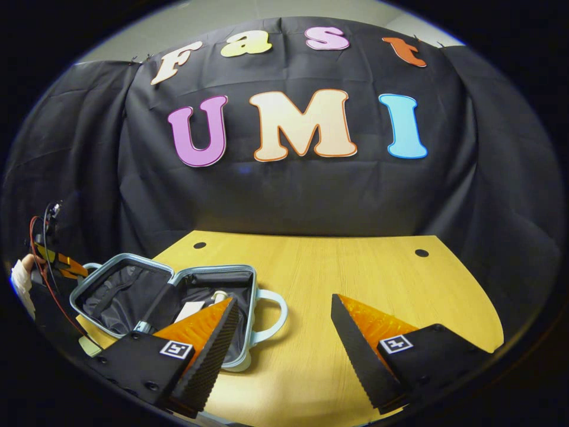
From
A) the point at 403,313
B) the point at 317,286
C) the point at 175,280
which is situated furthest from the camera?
the point at 317,286

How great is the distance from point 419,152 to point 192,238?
1064mm

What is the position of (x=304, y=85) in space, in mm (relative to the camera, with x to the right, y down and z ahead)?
(77, -557, 563)

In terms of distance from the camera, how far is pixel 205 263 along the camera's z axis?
1.992 ft

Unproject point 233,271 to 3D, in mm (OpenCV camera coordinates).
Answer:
(-132, 172, 459)

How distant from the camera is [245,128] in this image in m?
0.631

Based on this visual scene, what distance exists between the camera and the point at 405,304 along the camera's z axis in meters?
0.346

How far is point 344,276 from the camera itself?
50.2cm

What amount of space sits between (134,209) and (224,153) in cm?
60.2

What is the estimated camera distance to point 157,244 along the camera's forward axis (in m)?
0.861

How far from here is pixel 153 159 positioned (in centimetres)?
69.1

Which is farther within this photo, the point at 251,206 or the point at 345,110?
the point at 251,206

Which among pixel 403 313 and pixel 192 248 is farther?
pixel 192 248

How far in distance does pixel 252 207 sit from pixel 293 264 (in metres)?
0.313

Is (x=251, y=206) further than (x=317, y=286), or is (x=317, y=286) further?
(x=251, y=206)

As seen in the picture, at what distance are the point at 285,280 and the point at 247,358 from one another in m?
0.307

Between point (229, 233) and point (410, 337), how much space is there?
0.837 meters

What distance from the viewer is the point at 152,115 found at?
608mm

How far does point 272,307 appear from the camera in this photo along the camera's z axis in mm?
406

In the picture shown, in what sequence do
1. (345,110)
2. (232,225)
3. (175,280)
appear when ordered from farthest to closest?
1. (232,225)
2. (345,110)
3. (175,280)

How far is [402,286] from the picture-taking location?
16.18 inches

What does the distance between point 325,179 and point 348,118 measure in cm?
27.6

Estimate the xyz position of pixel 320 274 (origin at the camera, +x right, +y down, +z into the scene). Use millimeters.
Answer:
(106, 204, 524)
